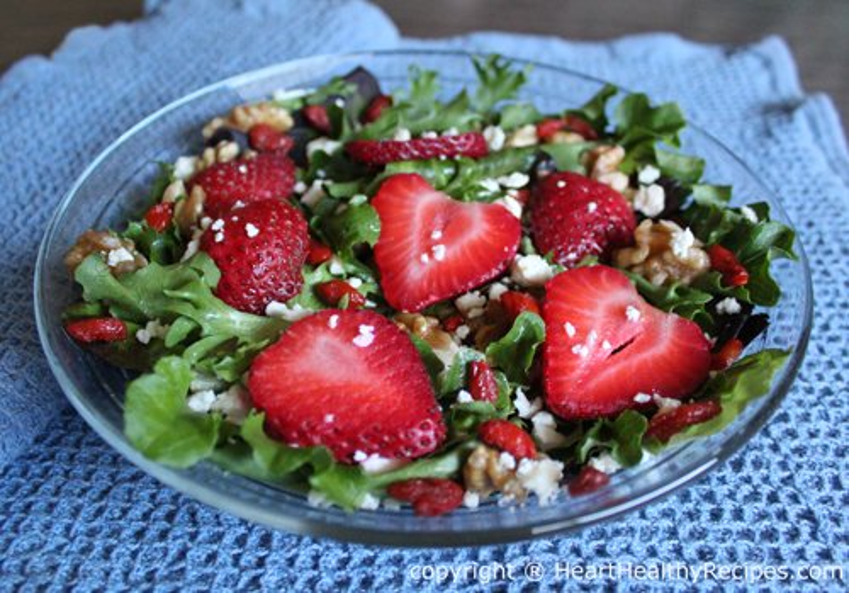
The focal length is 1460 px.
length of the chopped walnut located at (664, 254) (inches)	1
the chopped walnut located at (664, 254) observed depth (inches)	17
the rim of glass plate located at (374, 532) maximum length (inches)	7
